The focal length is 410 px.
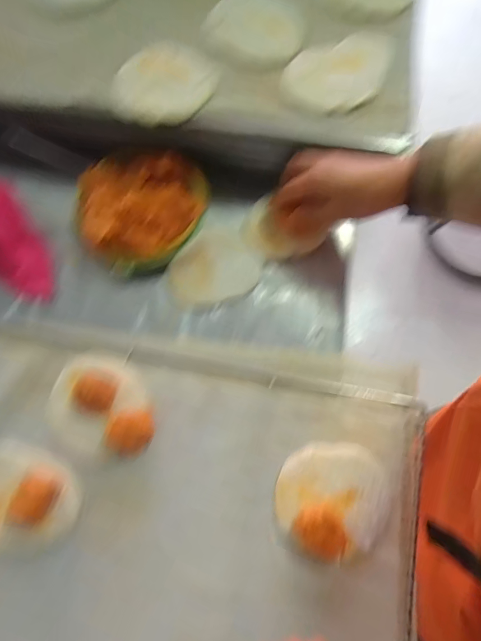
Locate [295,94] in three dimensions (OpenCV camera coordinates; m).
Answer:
(0.056, -0.229, 0.418)

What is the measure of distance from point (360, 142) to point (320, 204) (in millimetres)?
77

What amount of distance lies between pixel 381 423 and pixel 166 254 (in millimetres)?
273

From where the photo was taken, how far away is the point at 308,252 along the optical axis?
0.449 metres

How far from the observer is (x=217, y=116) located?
0.418m

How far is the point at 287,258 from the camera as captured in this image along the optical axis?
450 millimetres

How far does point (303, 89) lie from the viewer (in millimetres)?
419

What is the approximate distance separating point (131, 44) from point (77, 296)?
0.940 ft

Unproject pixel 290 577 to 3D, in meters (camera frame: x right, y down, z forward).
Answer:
(0.042, 0.217, 0.349)

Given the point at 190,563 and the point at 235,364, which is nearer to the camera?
the point at 190,563

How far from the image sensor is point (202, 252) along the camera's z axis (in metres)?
0.438

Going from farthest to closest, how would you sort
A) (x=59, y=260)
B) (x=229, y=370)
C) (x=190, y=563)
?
(x=59, y=260) → (x=229, y=370) → (x=190, y=563)

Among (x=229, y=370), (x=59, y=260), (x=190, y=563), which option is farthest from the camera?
(x=59, y=260)

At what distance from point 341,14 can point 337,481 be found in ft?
1.576

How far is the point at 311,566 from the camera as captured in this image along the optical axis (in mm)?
351

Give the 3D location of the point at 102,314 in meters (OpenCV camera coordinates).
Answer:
(-0.154, -0.007, 0.459)

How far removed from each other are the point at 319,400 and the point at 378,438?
63mm

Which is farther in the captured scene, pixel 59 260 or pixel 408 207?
pixel 59 260

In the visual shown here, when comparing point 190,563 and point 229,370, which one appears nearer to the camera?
point 190,563

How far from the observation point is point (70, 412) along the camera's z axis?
1.295 feet

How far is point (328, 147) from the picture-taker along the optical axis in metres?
0.414

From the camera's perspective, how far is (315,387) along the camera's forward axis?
406 mm

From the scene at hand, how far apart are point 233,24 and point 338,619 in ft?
1.905
